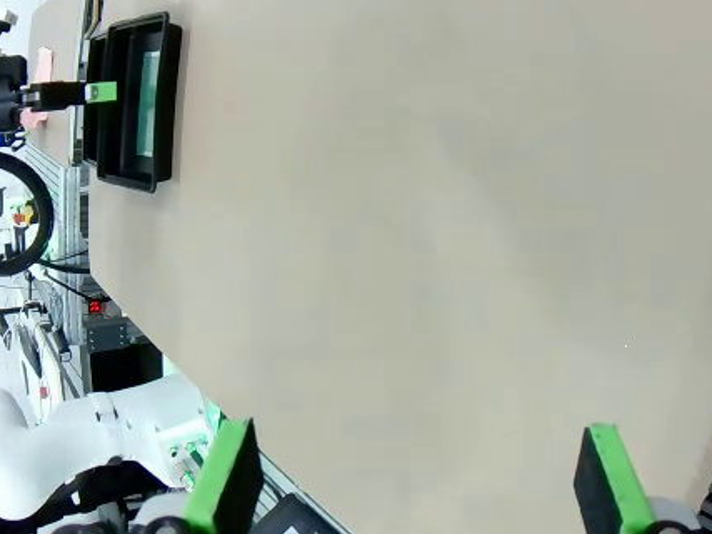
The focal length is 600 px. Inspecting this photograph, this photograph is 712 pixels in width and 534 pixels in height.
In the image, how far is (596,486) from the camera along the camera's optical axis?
0.109 metres

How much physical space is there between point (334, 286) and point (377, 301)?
45 millimetres

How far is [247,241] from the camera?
49.7 cm

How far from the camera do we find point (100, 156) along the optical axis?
72.0cm

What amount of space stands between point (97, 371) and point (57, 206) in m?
0.756

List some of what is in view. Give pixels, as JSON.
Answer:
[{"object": "trays", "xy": [142, 105]}]

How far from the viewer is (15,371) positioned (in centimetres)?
277.9

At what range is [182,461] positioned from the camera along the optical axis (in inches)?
35.55

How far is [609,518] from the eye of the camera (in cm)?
9.7

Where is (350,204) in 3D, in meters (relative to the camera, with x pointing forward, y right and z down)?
(0.386, -0.003, -0.040)

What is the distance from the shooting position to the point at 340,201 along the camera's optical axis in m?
0.394

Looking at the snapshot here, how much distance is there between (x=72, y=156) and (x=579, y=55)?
1685 mm

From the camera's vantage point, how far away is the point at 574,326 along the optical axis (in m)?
0.266

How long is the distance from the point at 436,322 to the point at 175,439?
2.257 feet

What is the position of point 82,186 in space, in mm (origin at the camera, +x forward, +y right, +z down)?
(1747, -867, -253)

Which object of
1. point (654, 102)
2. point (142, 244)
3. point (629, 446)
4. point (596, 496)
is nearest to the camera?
point (596, 496)

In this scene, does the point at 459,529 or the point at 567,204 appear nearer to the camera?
the point at 567,204

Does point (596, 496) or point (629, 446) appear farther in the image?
point (629, 446)
